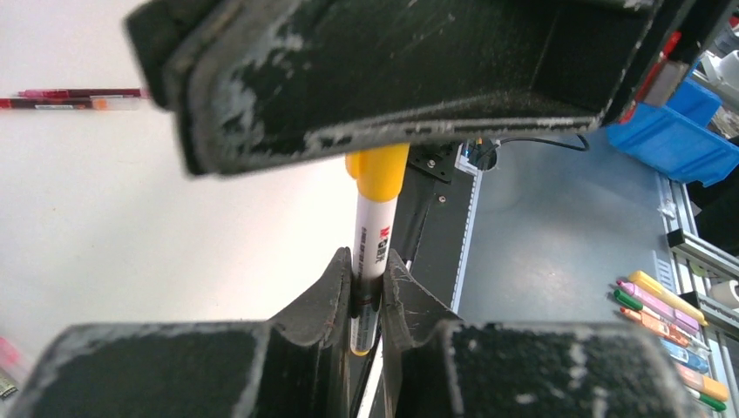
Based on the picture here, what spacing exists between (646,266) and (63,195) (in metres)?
0.780

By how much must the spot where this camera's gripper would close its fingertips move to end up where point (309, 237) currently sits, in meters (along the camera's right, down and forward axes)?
(-0.067, 0.012, 0.266)

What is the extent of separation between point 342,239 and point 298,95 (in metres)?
0.374

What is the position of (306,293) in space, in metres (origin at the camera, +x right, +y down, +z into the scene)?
(-0.017, 0.021, 0.095)

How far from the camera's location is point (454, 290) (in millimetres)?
444

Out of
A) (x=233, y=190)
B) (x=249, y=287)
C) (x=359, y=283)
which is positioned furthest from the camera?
(x=233, y=190)

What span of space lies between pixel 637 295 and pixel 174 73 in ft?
2.137

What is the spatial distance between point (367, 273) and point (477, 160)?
483mm

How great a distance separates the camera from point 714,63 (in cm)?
106.6

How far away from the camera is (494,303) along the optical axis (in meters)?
0.460

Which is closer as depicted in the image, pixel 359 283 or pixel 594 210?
pixel 359 283

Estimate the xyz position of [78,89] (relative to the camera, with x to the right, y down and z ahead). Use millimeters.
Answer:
(-312, -130, 395)

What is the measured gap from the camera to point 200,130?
0.177 ft

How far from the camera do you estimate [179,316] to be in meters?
0.333

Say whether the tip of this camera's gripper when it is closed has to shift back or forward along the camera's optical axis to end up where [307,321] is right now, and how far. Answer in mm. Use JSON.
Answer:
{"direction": "back", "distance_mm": 73}

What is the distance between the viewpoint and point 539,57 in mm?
80

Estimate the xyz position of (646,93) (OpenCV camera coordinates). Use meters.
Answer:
(0.061, -0.026, 0.083)

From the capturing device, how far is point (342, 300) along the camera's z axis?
0.093 m

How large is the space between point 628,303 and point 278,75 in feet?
2.058

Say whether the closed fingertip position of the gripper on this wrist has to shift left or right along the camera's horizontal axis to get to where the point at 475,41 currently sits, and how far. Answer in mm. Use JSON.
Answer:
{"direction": "right", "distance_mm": 21}

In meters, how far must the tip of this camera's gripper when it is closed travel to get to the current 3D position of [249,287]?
0.254

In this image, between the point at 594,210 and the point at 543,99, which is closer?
the point at 543,99

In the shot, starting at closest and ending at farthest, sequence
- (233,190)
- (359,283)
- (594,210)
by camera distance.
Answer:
(359,283)
(233,190)
(594,210)

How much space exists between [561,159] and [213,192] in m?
0.570

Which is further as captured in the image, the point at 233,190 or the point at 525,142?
the point at 525,142

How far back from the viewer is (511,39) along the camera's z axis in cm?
7.4

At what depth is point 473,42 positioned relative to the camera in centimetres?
7.1
